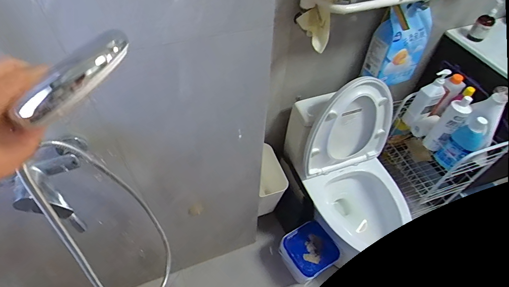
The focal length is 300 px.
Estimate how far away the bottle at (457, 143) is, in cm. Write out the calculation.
Edge pixels: (433, 158), (488, 122)
Real size ≈ 24.2 cm
Size in the image = √((488 − 433)² + (158 − 122)²) = 66 px
Depth = focal length × real size ÷ size in the image = 300 × 24.2 ÷ 66 = 110.0 cm
